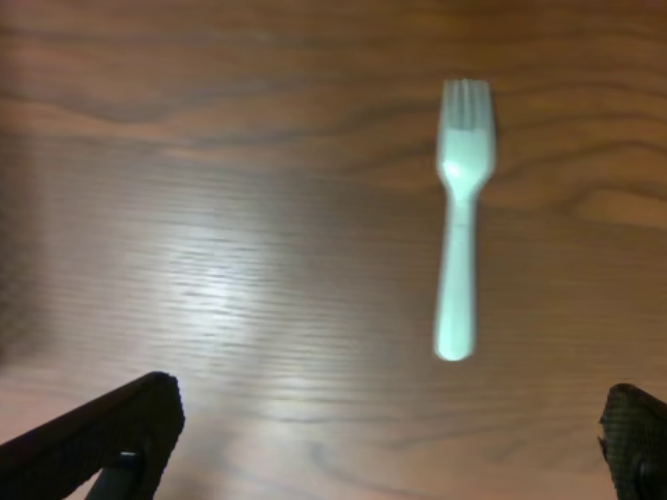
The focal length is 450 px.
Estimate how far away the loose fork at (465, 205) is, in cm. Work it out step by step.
Physical size ≈ 15.8 cm
Endpoints: (463, 359), (467, 80)
Apparent size = √((467 − 463)² + (359 − 80)²) = 279 px
Distance from the camera = focal length × physical size ÷ apparent size = 450 × 15.8 ÷ 279 = 25.5 cm
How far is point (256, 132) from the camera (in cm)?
23.1
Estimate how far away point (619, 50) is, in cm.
21.8
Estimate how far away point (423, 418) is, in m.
0.296
